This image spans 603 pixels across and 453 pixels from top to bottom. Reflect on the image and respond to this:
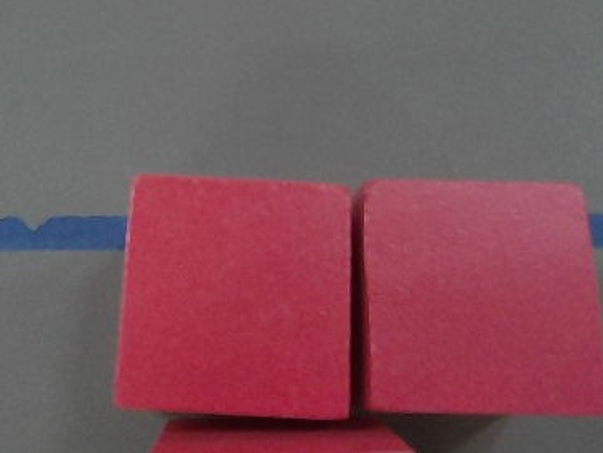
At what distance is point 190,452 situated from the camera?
0.493ft

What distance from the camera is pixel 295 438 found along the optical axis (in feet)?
0.532

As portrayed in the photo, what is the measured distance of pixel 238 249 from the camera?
0.171 m

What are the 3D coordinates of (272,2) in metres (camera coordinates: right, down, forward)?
(-0.009, -0.069, 0.232)

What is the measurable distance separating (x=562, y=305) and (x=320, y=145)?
0.270 ft

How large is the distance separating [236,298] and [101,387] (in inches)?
2.40

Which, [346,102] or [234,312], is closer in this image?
[234,312]

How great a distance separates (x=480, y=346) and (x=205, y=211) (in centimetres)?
6.7

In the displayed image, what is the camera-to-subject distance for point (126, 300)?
167mm

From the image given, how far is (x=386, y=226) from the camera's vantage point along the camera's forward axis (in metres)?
0.174

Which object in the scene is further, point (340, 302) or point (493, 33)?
point (493, 33)

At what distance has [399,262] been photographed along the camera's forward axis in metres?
0.173

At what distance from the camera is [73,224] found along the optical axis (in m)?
0.213

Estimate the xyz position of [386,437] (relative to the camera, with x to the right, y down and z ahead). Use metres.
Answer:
(0.017, 0.043, 0.162)

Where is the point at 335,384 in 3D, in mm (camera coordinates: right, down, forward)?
(7, 34, 169)

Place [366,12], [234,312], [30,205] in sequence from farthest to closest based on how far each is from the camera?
[366,12] > [30,205] > [234,312]

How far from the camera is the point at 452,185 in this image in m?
0.177

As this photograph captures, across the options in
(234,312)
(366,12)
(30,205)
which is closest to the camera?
(234,312)

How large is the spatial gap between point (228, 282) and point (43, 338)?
68 millimetres

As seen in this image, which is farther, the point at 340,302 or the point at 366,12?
the point at 366,12

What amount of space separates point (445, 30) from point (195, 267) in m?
0.118

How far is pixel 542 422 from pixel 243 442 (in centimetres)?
9.7

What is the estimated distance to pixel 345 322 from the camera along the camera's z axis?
0.560 ft
